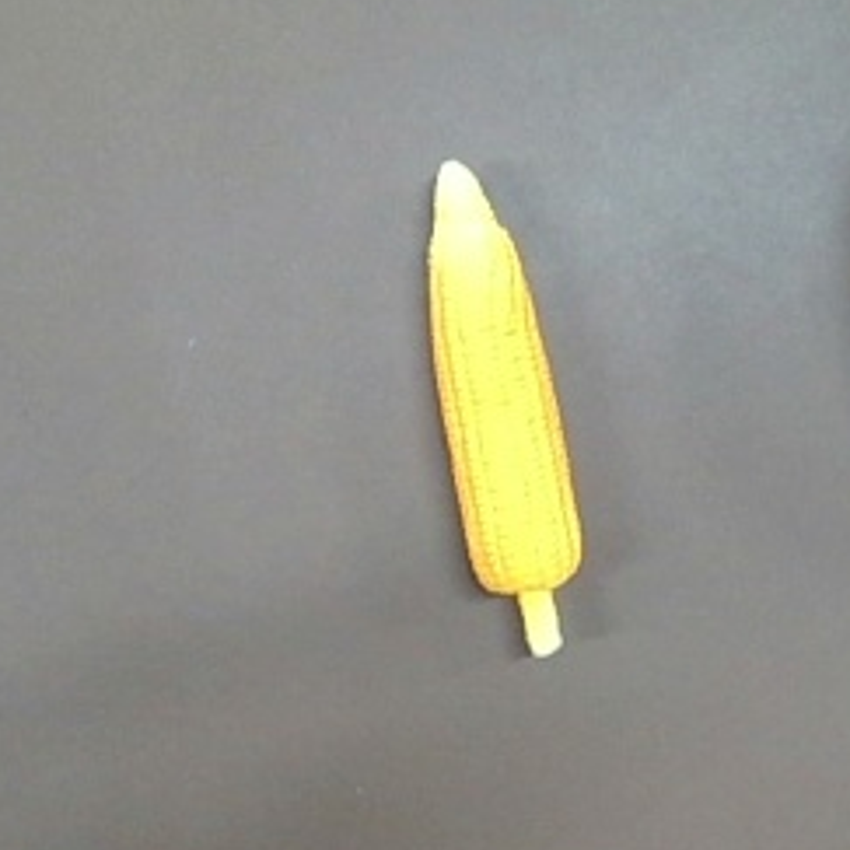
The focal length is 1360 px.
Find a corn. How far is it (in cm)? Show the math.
Location: (494, 386)
Endpoints: (455, 161), (545, 657)
Apparent span = sqrt((545 - 455)^2 + (657 - 161)^2) = 504 px
Actual span ≈ 21.3 cm
Distance from the camera = focal length * actual span / apparent span = 1360 * 21.3 / 504 = 57.5 cm
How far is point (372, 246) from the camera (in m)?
0.59
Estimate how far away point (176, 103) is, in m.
0.57
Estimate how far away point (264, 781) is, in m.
0.63
